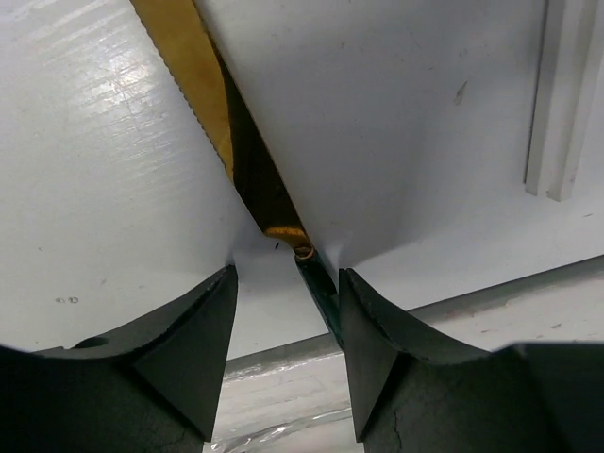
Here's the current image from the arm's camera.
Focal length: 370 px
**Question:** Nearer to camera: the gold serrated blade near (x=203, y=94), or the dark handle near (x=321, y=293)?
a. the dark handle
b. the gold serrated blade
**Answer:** b. the gold serrated blade

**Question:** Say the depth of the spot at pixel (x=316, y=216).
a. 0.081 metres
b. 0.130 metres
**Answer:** b. 0.130 metres

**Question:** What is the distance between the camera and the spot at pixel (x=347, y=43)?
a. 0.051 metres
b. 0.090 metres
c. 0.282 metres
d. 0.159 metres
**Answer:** b. 0.090 metres

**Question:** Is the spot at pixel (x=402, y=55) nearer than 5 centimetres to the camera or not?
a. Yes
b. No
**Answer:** b. No

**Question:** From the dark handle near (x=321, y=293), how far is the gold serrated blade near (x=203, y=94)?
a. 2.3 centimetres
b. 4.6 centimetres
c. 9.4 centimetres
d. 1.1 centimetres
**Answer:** c. 9.4 centimetres

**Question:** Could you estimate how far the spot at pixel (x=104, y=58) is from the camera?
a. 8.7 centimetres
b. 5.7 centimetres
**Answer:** a. 8.7 centimetres

